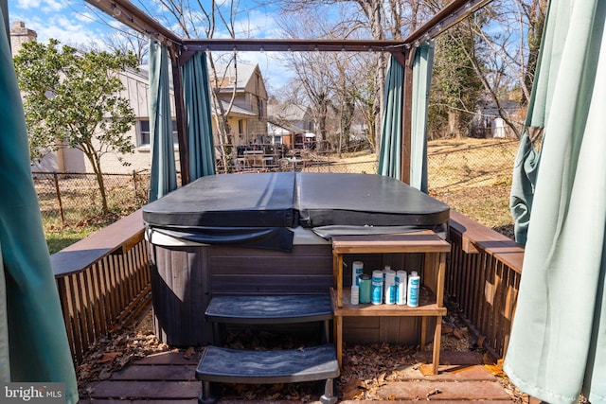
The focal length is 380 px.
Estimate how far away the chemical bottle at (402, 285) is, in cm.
223.8
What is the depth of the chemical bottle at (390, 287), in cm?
225.4
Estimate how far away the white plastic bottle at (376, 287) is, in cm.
225.0
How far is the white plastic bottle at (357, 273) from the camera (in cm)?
231.1
